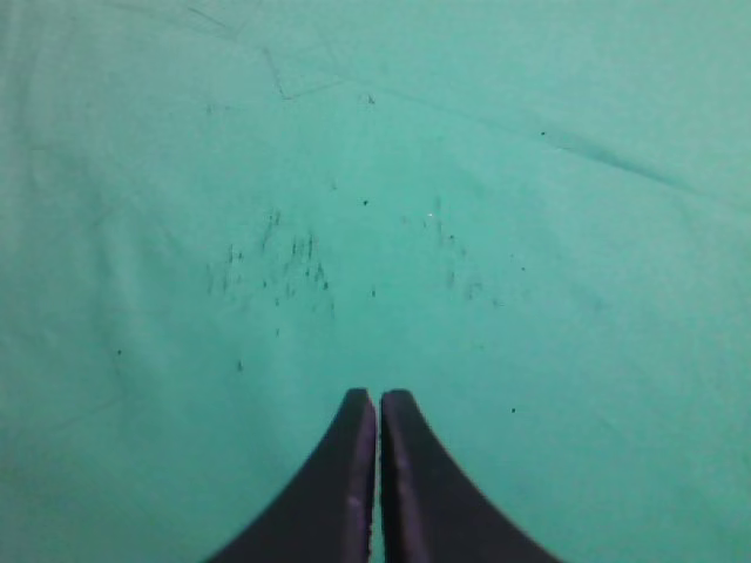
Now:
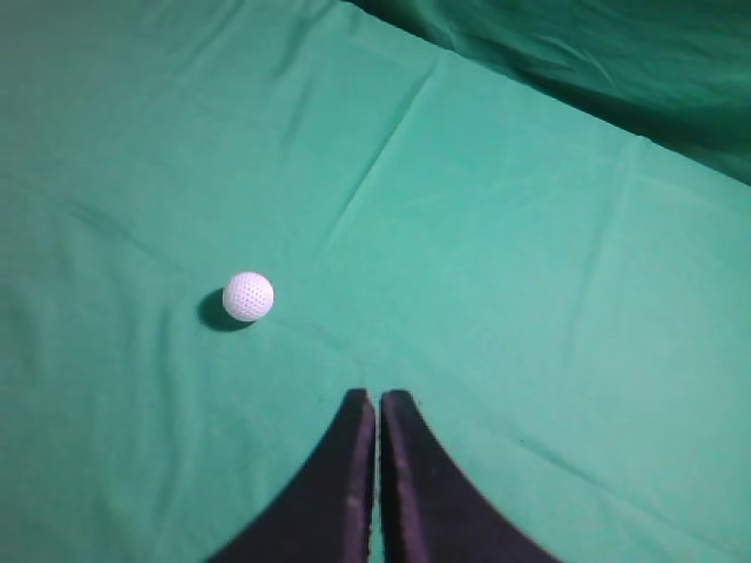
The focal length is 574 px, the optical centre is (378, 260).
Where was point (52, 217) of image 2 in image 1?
out of view
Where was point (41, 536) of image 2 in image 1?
out of view
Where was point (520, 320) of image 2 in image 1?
out of view
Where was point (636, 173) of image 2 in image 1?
out of view
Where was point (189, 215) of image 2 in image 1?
out of view
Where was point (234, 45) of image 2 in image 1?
out of view
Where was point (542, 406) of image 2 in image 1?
[569, 80]
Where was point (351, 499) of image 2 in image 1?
on the gripper
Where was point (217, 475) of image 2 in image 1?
[54, 240]
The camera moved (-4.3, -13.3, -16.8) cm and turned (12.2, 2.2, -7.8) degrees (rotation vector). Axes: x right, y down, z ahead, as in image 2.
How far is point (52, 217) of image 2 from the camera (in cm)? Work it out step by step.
In image 1: out of view, so can't triangulate
Depth by eye ≈ 51.9 cm
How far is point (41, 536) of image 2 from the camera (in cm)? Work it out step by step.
In image 1: out of view, so can't triangulate
Depth by eye ≈ 40.2 cm
